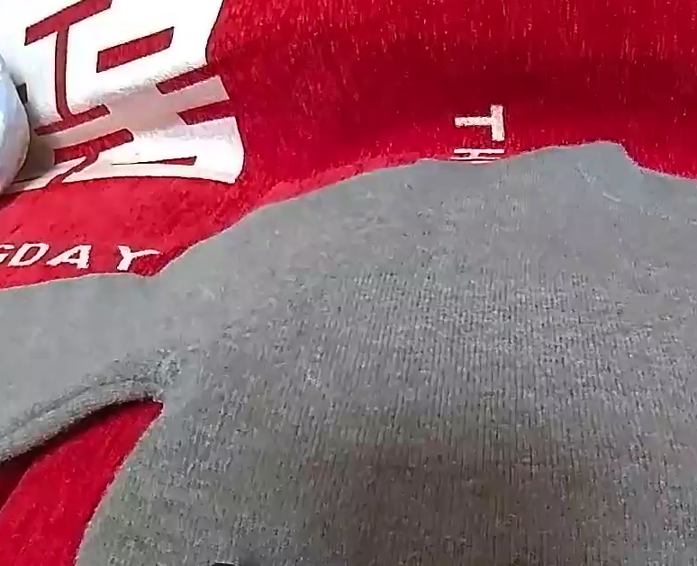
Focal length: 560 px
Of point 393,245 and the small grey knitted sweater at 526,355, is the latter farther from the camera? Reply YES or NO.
NO
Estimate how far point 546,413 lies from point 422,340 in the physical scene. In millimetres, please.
44 mm
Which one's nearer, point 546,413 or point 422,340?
point 546,413
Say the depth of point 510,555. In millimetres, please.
100 mm
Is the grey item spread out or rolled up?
It is spread out.
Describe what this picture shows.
A grey knitted garment lies on a red fabric with white lettering and a white patch bearing red character-like strokes.
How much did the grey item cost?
Can't tell from the photo
